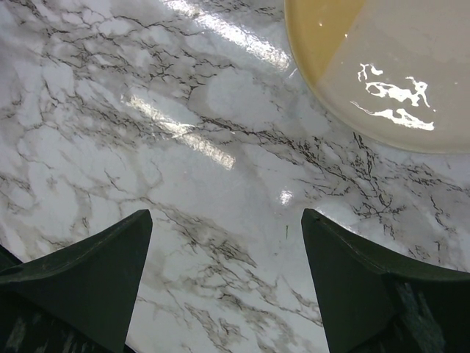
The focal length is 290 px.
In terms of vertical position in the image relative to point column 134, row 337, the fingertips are further up.
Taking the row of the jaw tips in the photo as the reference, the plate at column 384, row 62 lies above it.
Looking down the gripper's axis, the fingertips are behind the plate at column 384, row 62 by 11.1 cm.
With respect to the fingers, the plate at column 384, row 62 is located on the right.
